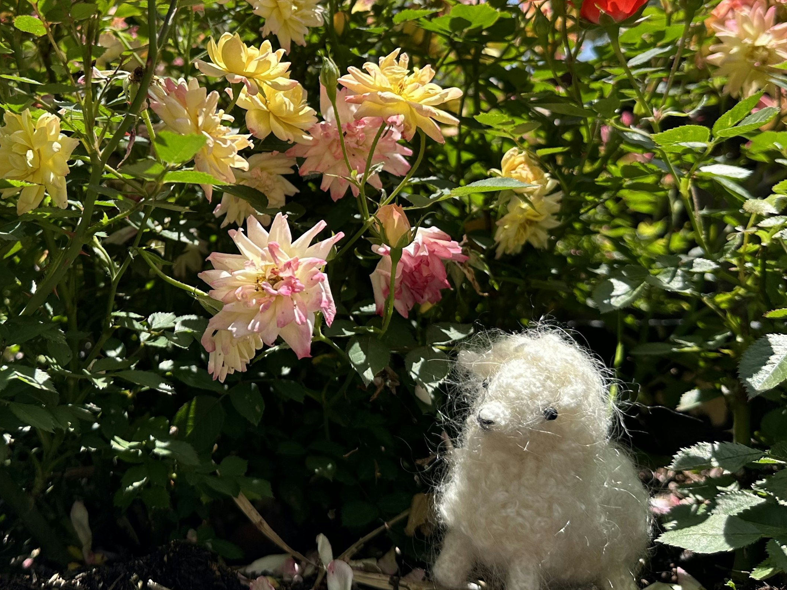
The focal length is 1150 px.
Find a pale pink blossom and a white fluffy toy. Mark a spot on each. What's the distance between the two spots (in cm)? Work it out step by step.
Pale pink blossom: at (267, 293), depth ~ 37.1 cm
White fluffy toy: at (541, 482), depth ~ 40.2 cm
Gap in the image plane ~ 11.9 cm
Depth gap = 40.2 - 37.1 = 3.1 cm
Distance = sqrt(gap in the image plane**2 + depth gap**2) = sqrt(11.9**2 + 3.1**2) = 12.3 cm
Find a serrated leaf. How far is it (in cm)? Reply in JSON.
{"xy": [716, 534], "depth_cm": 35.7}
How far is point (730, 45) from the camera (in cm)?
48.4
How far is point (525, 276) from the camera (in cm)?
51.2
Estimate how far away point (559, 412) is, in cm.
39.6
